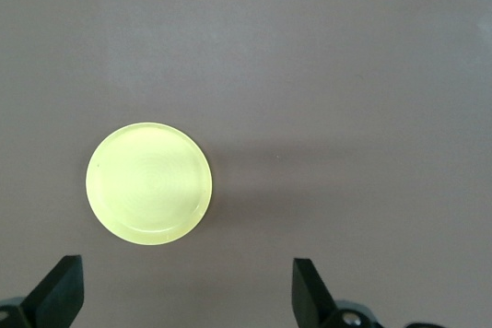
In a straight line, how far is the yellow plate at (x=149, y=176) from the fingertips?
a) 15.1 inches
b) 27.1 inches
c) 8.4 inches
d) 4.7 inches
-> a
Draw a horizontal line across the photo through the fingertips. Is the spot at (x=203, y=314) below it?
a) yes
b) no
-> a
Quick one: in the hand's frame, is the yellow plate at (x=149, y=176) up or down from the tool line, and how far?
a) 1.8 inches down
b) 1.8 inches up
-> a
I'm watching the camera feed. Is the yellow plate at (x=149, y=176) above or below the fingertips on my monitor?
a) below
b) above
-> b
